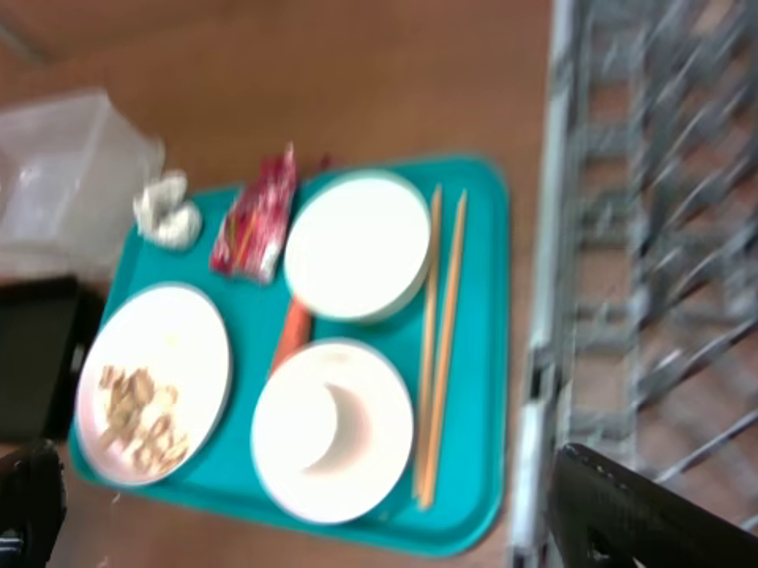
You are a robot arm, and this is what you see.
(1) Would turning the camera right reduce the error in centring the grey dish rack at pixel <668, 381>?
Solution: yes
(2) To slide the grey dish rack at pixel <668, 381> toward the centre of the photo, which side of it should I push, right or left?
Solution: right
